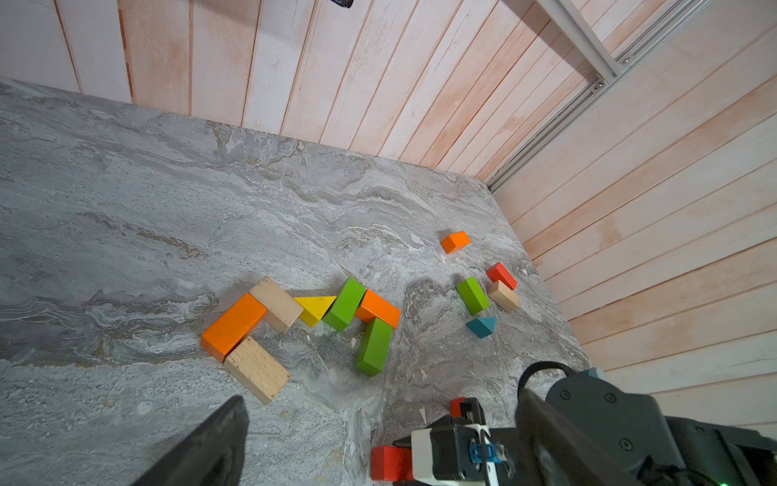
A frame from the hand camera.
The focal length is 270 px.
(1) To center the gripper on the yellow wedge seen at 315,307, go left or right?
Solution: Left, judging by the image.
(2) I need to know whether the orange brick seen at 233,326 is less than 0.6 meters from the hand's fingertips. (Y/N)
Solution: Y
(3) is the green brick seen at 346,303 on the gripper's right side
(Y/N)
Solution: N
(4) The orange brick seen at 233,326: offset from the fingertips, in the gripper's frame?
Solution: You'd move 0.150 meters left, 0.103 meters down and 0.151 meters forward.
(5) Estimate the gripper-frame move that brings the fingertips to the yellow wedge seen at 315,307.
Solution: Using the gripper's own axes, the move from the fingertips to the yellow wedge seen at 315,307 is 0.080 meters left, 0.122 meters down and 0.203 meters forward.
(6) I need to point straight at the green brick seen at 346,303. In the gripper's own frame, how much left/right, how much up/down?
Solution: The sideways and vertical offset from the gripper's axis to the green brick seen at 346,303 is 0.045 meters left and 0.131 meters down.
